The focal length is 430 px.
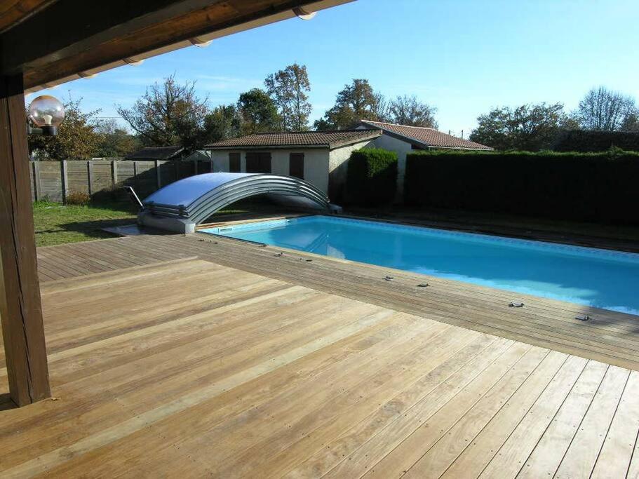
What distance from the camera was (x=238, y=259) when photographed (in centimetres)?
680

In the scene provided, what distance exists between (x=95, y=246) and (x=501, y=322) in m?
6.82

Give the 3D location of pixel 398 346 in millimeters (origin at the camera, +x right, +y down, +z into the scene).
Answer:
(645, 867, 3490)

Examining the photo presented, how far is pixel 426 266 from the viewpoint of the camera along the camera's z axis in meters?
9.51

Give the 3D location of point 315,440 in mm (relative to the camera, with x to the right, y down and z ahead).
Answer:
(-18, 1057, 2260)

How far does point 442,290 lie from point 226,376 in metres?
3.29

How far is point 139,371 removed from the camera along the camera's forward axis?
9.71 ft

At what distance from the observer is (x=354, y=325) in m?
3.91

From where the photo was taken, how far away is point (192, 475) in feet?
6.49

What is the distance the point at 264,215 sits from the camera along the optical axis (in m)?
13.6

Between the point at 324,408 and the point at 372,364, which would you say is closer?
the point at 324,408

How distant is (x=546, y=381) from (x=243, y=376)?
2098 millimetres

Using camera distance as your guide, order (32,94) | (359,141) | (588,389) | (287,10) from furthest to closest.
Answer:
(359,141), (32,94), (588,389), (287,10)

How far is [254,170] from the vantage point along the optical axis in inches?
741

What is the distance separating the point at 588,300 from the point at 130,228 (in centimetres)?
969

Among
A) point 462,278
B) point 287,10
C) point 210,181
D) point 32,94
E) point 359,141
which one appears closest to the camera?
point 287,10

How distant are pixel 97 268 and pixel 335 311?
12.2ft

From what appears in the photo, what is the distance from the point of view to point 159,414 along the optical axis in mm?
2463

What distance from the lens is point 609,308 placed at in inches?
277

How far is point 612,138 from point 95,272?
65.1ft

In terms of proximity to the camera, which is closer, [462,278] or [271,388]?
[271,388]

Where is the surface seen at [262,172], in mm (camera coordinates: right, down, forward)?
(-2456, -2911, 18547)

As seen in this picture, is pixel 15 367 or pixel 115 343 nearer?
pixel 15 367
